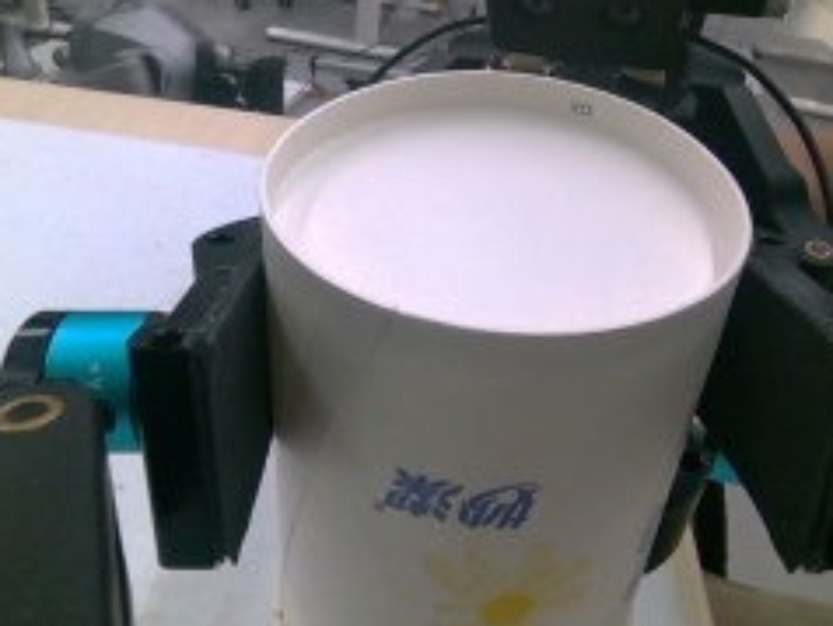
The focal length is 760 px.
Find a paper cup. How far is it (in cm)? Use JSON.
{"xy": [505, 236], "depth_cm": 8.5}
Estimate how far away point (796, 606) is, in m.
0.35
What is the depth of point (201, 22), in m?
2.77
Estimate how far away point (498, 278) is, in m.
0.08
